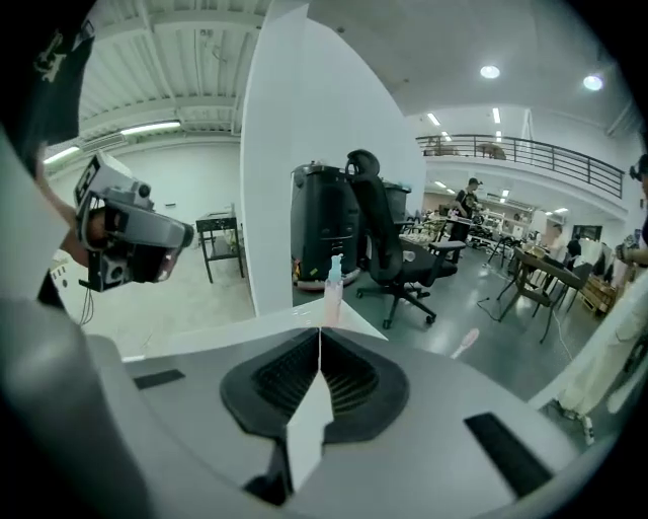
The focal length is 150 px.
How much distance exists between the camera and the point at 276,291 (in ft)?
3.03

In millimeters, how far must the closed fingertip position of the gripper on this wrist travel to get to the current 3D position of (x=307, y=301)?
1163

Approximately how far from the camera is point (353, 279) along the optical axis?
148.0 centimetres

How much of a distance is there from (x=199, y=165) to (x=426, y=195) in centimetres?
754.7

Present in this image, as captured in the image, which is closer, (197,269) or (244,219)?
(244,219)

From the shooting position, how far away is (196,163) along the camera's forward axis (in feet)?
9.10

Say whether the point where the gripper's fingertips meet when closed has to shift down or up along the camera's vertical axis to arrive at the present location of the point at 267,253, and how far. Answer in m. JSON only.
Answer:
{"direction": "up", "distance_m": 0.059}

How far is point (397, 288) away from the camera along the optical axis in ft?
3.69

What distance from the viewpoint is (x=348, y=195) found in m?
1.20

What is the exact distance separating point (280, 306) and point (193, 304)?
4.110ft

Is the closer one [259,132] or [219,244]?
[259,132]

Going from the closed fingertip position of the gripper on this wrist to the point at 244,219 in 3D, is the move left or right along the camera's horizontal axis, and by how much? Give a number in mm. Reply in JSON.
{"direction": "left", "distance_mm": 386}

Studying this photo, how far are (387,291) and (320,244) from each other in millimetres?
665

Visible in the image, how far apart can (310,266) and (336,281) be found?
0.93 metres

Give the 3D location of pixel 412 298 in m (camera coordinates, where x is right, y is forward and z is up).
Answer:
(0.697, 1.073, -0.341)

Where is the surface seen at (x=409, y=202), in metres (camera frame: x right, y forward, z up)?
(1.824, 2.894, 1.119)

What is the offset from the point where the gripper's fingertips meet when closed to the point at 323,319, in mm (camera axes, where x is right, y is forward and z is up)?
(7, 289, -123)

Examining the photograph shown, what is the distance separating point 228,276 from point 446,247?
2458 mm

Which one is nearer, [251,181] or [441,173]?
[251,181]

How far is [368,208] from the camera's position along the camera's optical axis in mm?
856

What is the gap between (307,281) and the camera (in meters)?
1.29

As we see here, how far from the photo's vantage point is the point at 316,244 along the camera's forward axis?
3.953 ft

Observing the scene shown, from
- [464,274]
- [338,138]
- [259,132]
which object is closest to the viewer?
[259,132]

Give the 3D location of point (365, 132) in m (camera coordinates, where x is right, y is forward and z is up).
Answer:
(0.538, 1.630, 1.590)

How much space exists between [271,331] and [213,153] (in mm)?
4556

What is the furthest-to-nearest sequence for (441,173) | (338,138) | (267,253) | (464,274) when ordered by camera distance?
(441,173)
(464,274)
(338,138)
(267,253)

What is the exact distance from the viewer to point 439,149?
4.06 m
